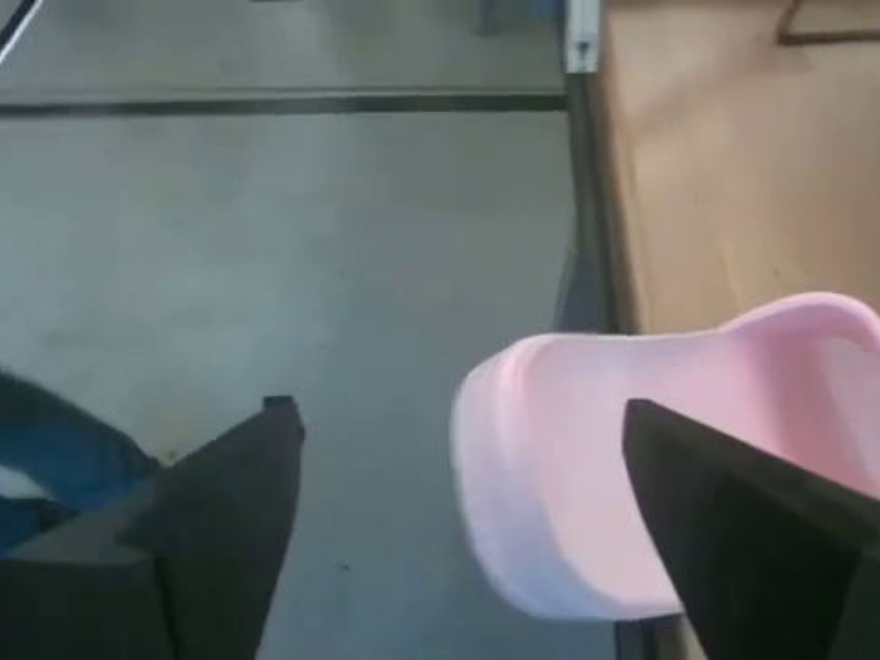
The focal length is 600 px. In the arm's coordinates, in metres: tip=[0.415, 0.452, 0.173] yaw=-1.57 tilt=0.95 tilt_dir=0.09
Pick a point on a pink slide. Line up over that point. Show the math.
Pink slide: at (794, 376)
Where the gripper would land: (486, 499)
Error right in the picture ≈ 0.107 m
Error up in the picture ≈ 0.051 m
Picture right, in the arm's axes = (cos(yaw), sin(yaw)) = (cos(-1.57), sin(-1.57)) = (0.001, -1.000)
Picture up, in the arm's axes = (-sin(yaw), cos(yaw)) = (1.000, 0.001)
Move = error right * picture right + error up * picture up = 0.107 * (0.001, -1.000) + 0.051 * (1.000, 0.001) = (0.051, -0.107) m
Goal = tip + move = (0.415, 0.452) + (0.051, -0.107) = (0.466, 0.345) m
Length of the move = sqrt(0.051^2 + (-0.107)^2) = 0.119 m
Lined up before the move (within 0.02 m)? 0.119 >= 0.02, so no
